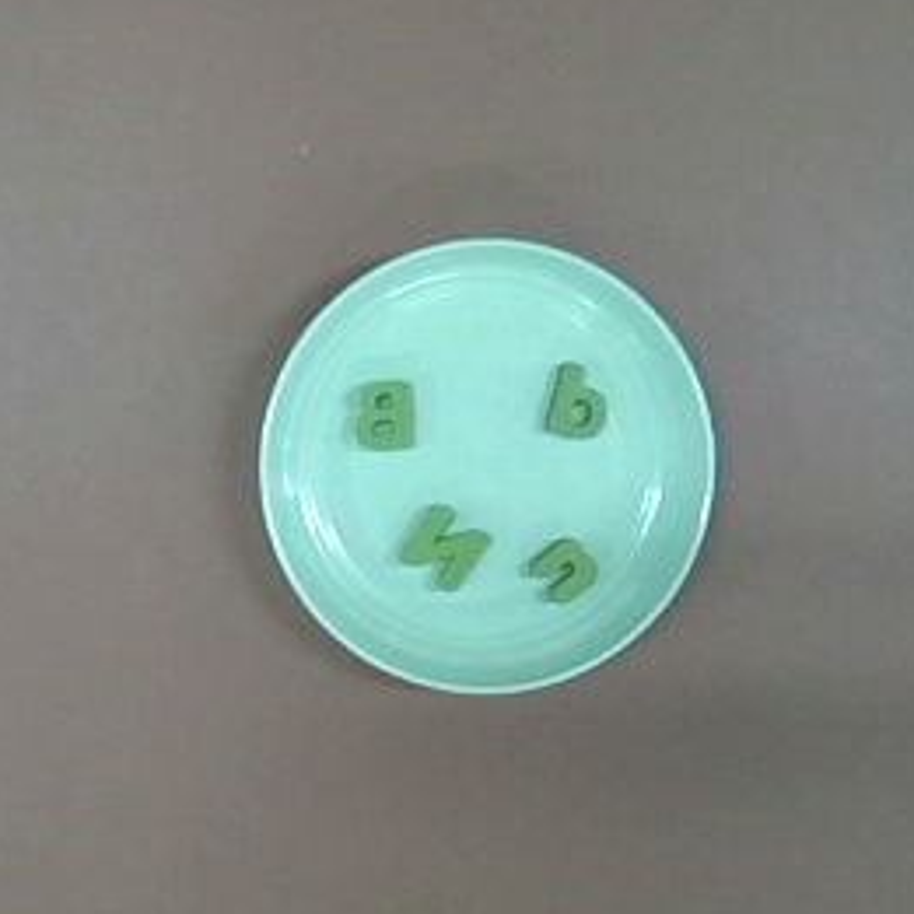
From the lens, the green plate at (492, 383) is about 616 millimeters away.
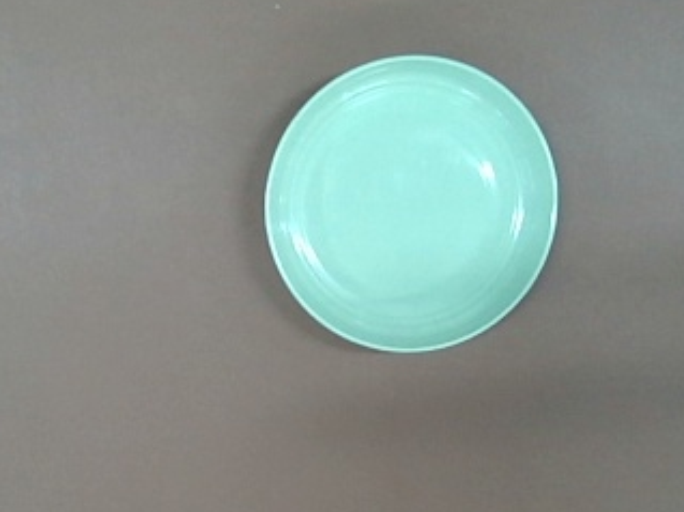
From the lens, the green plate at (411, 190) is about 588 millimeters away.
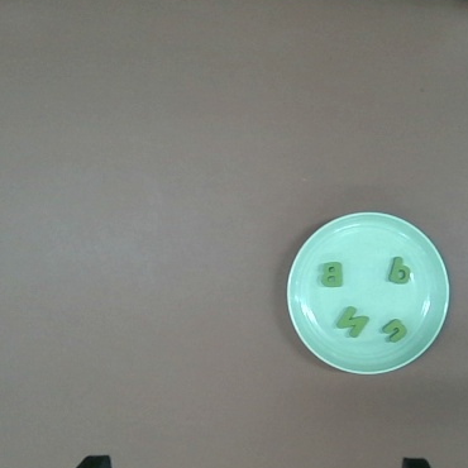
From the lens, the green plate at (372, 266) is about 626 millimeters away.
